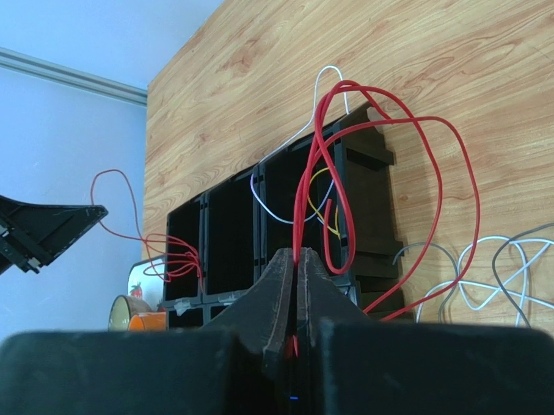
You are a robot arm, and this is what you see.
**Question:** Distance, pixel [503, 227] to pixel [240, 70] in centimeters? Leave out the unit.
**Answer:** 48.3

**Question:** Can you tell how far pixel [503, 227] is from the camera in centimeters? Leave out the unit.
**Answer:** 29.7

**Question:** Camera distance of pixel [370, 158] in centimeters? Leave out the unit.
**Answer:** 35.7

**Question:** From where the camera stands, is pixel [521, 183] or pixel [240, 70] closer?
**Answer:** pixel [521, 183]

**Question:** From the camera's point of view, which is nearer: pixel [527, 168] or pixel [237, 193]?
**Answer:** pixel [527, 168]

